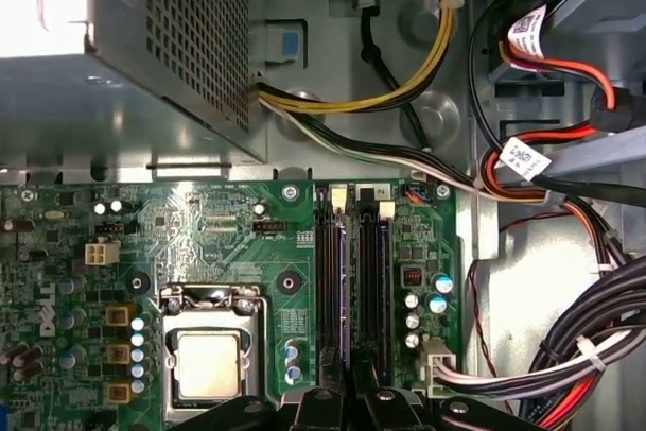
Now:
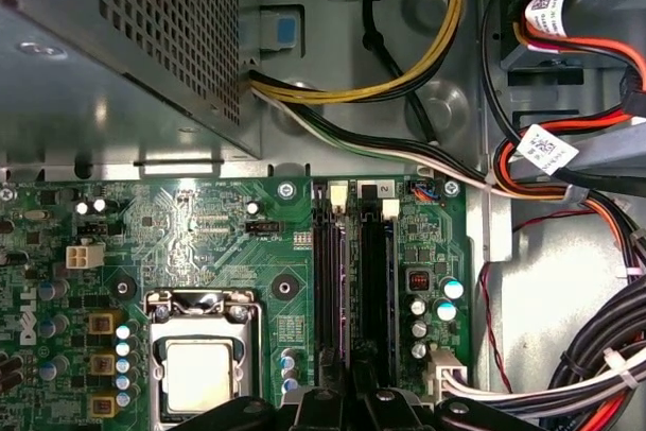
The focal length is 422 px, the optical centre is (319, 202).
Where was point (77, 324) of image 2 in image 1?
[94, 316]
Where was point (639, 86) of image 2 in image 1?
[605, 104]
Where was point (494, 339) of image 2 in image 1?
[482, 331]
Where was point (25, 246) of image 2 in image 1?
[45, 244]
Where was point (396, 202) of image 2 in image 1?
[391, 204]
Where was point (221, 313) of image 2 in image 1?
[229, 307]
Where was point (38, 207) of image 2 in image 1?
[57, 207]
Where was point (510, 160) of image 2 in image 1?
[495, 167]
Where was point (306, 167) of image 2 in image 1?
[308, 171]
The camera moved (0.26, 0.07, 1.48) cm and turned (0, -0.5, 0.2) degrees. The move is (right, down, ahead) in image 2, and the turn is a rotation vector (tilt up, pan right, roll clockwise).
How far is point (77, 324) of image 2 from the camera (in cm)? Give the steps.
In image 1: (94, 316)
Lens distortion: small
With the camera's turn undone = (94, 316) rotated by (0, 0.5, -0.2) degrees = (99, 316)
Shift in x = 99 − 77 = 22 px
Pixels from centre = 99 − 319 = -220 px
Depth = (focal length × move right − pixels from centre × move ahead) / shift = (422 × 0.26 − (-220) × 1.48) / 22 = (109.72 − (-325.6)) / 22 = 435.32 / 22 = 19.8 cm
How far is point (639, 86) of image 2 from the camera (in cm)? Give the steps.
In image 1: (605, 104)
Lens distortion: small
With the camera's turn undone = (605, 104) rotated by (0, 0.5, -0.2) degrees = (610, 102)
Shift in x = 610 − 639 = -29 px
Pixels from centre = 610 − 319 = 291 px
Depth = (focal length × move right − pixels from centre × move ahead) / shift = (422 × 0.26 − 291 × 1.48) / (-29) = (109.72 − 430.68) / (-29) = -320.96 / (-29) = 11.1 cm
